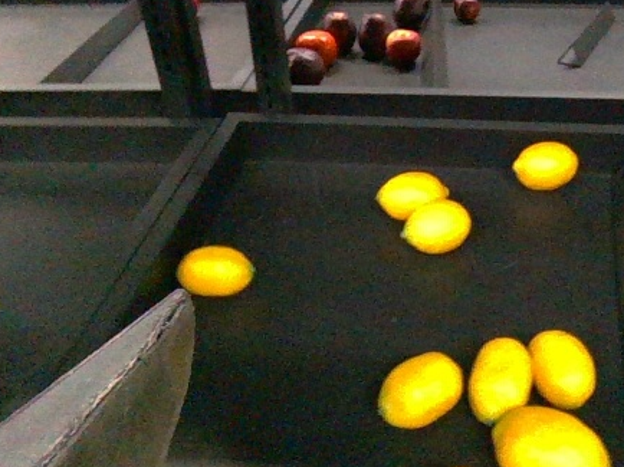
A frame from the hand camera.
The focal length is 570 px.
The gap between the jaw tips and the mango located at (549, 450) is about 41.6 centimetres.
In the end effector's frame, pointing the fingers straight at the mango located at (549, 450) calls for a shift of 12.4 centimetres right and 33.7 centimetres down.
